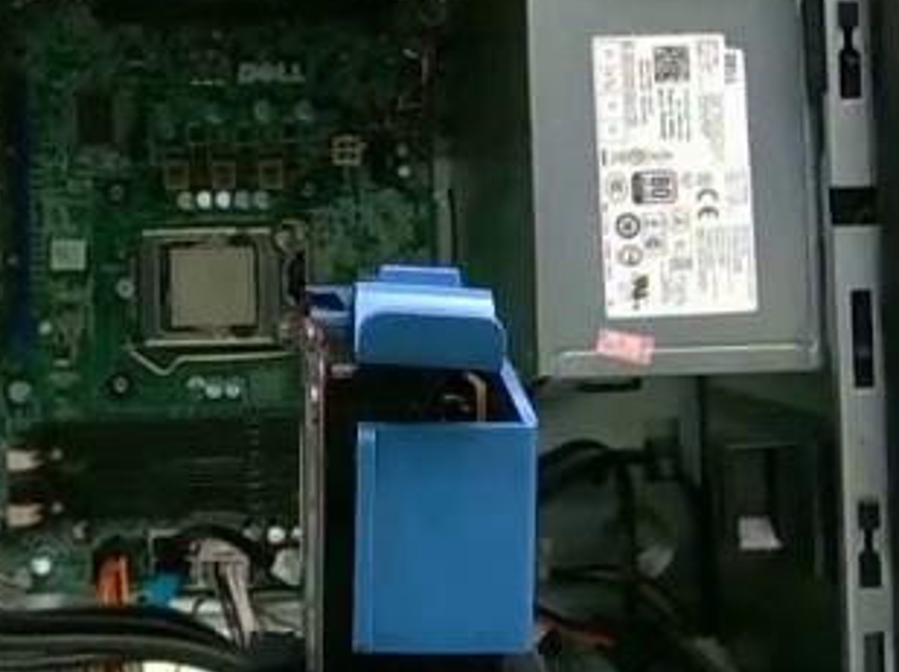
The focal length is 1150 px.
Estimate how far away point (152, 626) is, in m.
0.39
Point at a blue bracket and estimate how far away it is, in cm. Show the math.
Position in the image: (440, 487)
Edges: (355, 463), (533, 460)
Size in pixels = sqrt((533 - 355)**2 + (463 - 460)**2) = 178 px
True size ~ 1.9 cm
Distance = focal length * true size / size in pixels = 1150 * 1.9 / 178 = 12.3 cm
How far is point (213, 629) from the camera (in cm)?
40.5
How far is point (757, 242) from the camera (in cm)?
31.7
